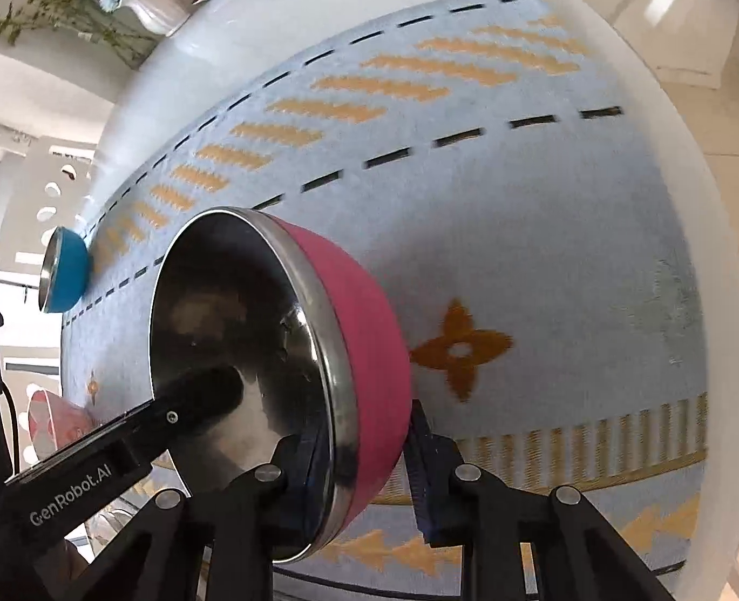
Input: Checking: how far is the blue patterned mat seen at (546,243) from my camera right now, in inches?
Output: approx. 4.9 in
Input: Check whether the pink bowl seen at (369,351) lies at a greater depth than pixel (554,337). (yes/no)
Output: no
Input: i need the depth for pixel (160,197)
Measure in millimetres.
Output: approx. 260 mm
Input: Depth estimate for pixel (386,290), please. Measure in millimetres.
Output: approx. 151 mm
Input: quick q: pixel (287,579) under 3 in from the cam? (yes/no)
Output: no
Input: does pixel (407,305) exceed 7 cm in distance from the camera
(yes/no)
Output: yes
